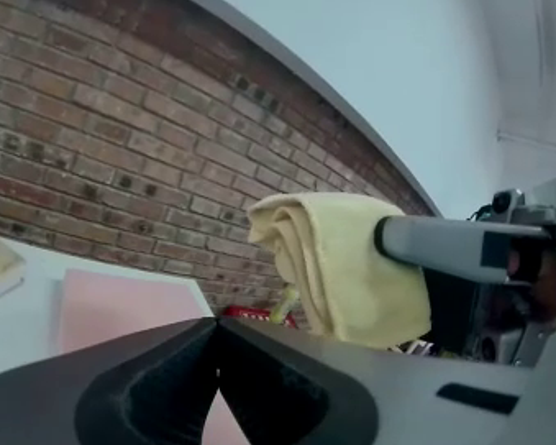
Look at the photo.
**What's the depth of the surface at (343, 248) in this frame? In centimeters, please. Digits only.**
14.8

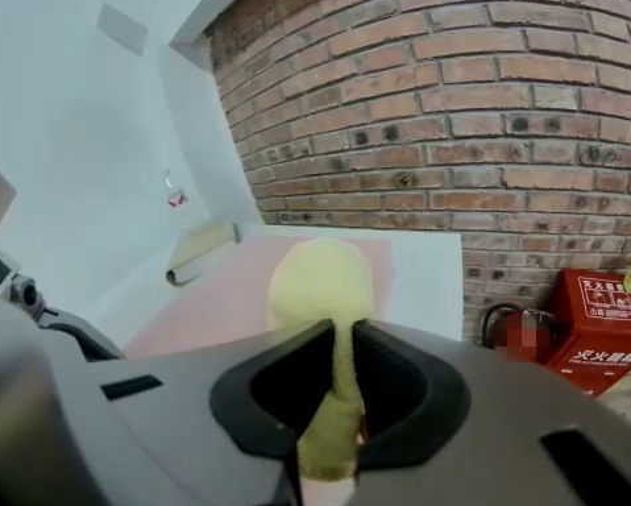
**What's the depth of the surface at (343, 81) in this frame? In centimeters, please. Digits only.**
36.7

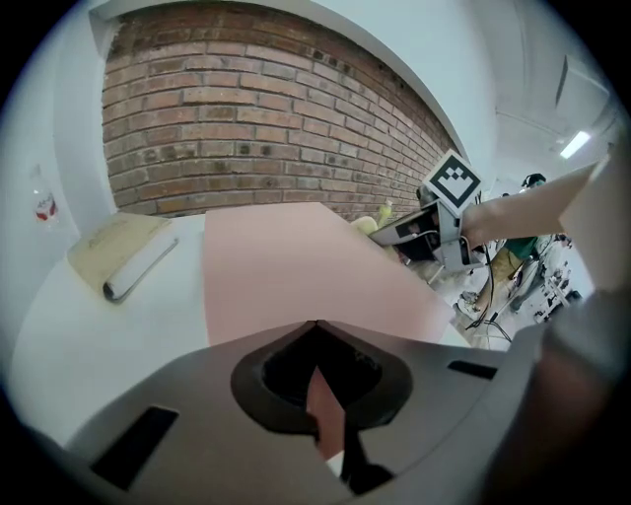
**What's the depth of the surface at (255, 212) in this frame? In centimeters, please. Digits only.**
23.0

